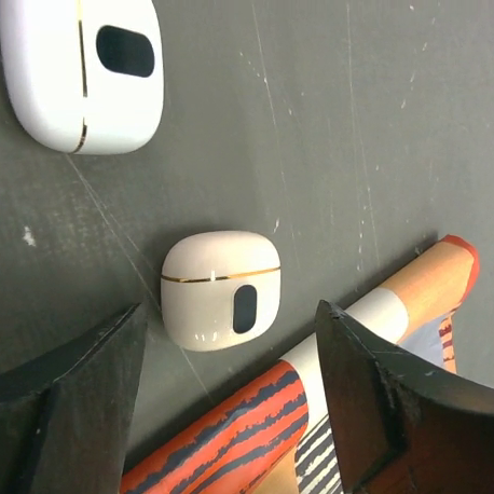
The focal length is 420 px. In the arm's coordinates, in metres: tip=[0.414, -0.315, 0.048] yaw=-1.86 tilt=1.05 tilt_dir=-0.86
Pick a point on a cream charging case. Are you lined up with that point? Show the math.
Cream charging case: at (219, 275)
Where the gripper would land, going straight down: (223, 312)
Offset right in the picture ≈ -0.003 m
Offset up in the picture ≈ 0.014 m
Picture right, in the arm's axes = (cos(yaw), sin(yaw)) = (cos(-1.86), sin(-1.86)) = (-0.285, -0.958)
Picture up, in the arm's axes = (-sin(yaw), cos(yaw)) = (0.958, -0.285)
Move = offset right × picture right + offset up × picture up = -0.003 × (-0.285, -0.958) + 0.014 × (0.958, -0.285) = (0.014, -0.001) m
Target = tip + move = (0.414, -0.315) + (0.014, -0.001) = (0.428, -0.316) m
Distance to move = √(0.014² + (-0.001)²) = 0.014 m
Lined up (within 0.02 m)? 0.014 < 0.02, so yes
